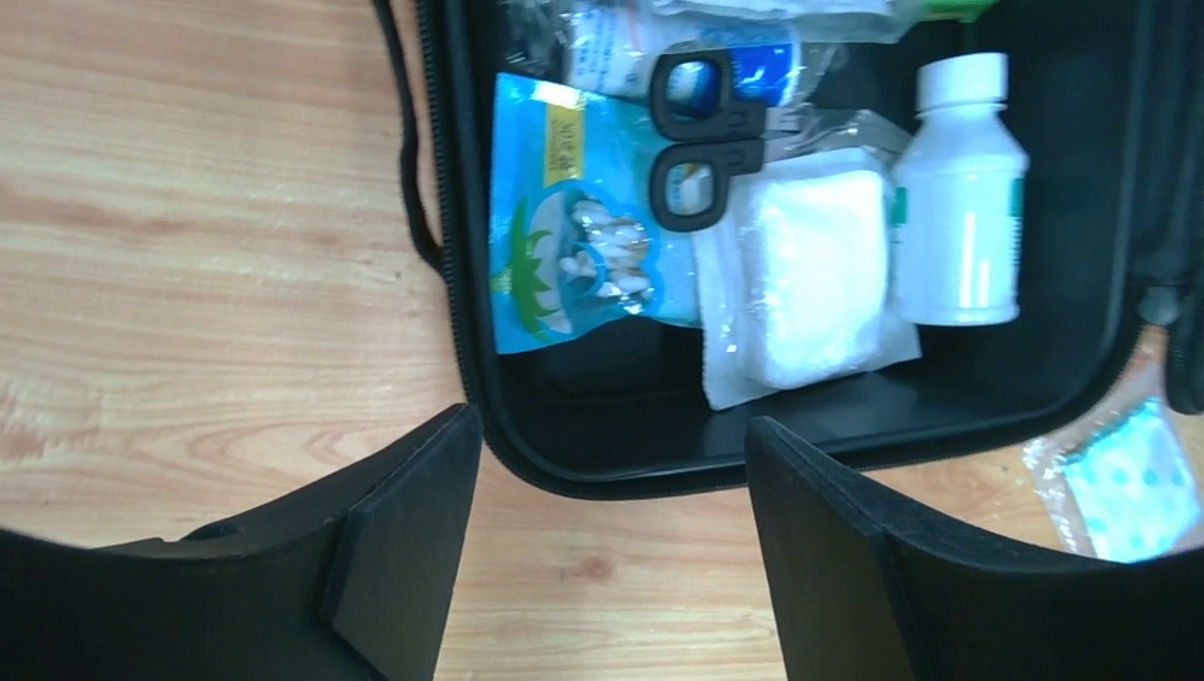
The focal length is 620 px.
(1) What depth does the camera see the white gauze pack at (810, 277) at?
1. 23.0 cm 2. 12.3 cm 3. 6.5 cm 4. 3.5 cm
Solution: 1
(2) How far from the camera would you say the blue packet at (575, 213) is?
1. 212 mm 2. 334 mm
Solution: 1
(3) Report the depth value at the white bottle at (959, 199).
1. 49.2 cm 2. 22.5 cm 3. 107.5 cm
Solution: 2
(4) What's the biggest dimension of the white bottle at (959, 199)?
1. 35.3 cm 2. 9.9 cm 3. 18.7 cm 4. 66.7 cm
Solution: 2
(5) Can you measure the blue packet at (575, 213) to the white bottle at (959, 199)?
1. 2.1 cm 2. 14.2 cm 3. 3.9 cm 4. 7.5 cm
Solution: 2
